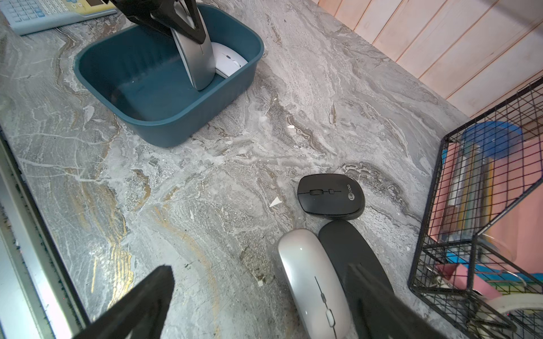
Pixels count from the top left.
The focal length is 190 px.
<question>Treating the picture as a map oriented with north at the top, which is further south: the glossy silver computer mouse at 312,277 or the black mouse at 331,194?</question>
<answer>The glossy silver computer mouse.</answer>
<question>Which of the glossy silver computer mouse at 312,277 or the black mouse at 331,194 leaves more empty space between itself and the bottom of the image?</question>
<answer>The black mouse.</answer>
